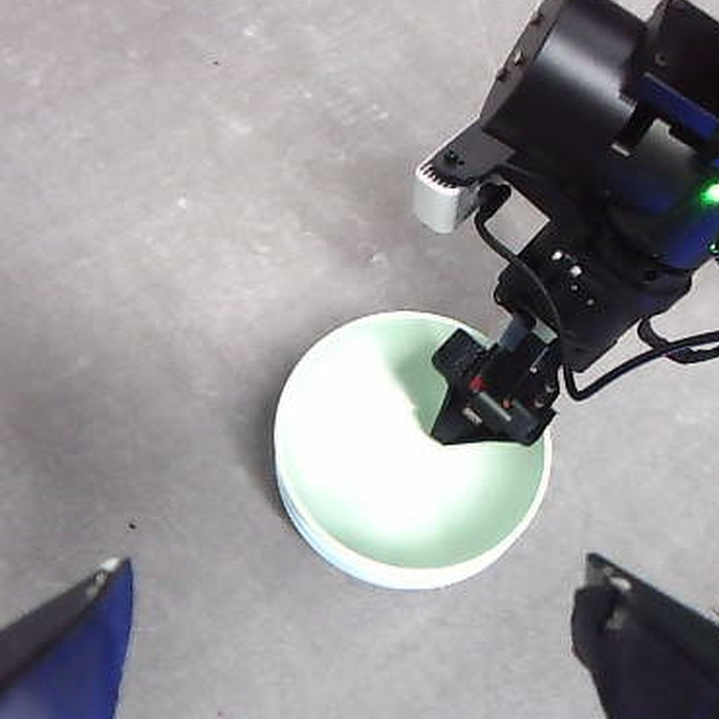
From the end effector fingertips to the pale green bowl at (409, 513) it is 353 millimeters.
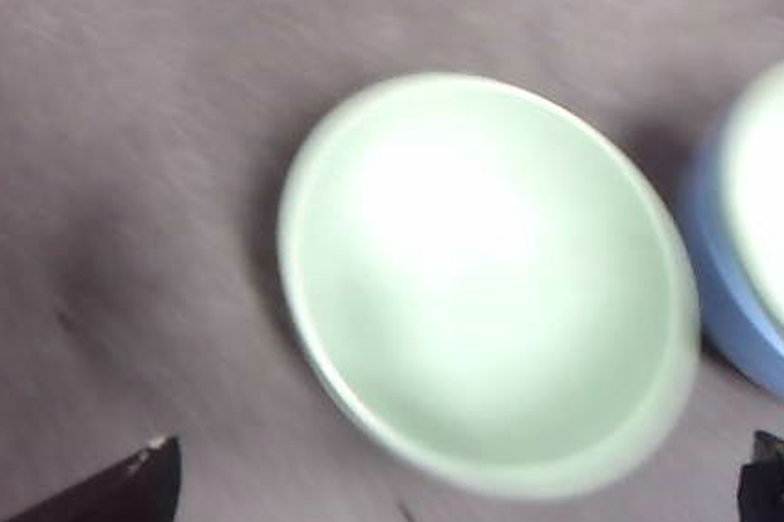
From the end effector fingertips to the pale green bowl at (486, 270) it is 187 millimeters.
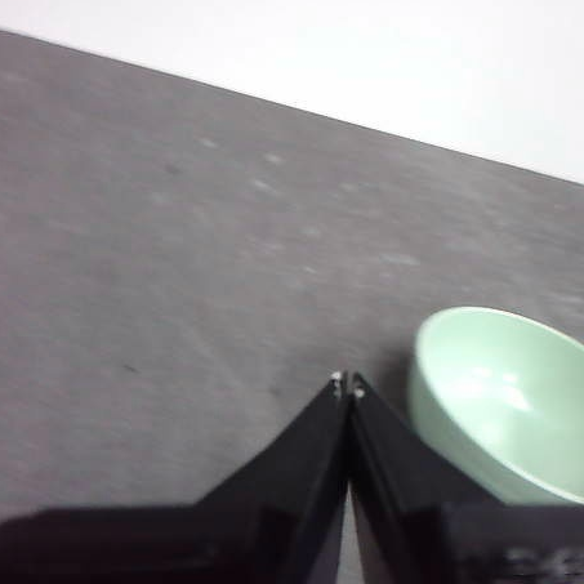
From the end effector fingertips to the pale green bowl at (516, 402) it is 244 millimeters.
